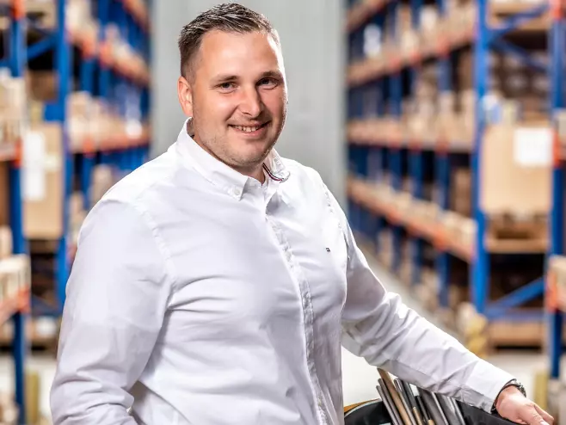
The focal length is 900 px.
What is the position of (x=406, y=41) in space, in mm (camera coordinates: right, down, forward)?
(1157, -1600, 8445)

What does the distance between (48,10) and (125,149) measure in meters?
5.47

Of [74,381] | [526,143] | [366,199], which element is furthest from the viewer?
[366,199]

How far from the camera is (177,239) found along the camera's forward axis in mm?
1635

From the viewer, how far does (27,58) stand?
6.54 metres

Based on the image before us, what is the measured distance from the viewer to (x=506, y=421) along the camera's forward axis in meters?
1.77

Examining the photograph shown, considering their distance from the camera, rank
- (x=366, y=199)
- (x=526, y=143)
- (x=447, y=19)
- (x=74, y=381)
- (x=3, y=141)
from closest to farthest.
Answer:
1. (x=74, y=381)
2. (x=3, y=141)
3. (x=526, y=143)
4. (x=447, y=19)
5. (x=366, y=199)

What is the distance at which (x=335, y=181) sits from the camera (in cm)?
1284

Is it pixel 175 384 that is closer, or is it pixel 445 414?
pixel 175 384

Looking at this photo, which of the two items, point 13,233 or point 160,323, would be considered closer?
point 160,323

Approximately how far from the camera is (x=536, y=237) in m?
6.06

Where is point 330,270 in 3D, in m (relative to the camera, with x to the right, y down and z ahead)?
(0.10, 0.12, 1.82)

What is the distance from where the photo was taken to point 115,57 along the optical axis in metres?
9.14

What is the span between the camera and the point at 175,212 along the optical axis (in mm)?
1660

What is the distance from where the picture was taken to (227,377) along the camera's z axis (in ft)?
5.37

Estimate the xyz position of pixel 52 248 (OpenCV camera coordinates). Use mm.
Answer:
(-1651, 256, 6465)

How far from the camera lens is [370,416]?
1.94 metres

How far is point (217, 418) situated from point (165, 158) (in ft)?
1.67

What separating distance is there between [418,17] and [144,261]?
754cm

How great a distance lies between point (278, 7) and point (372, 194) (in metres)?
3.54

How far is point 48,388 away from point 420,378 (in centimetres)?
366

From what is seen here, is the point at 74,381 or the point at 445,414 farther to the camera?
the point at 445,414

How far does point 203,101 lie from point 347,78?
11.4m
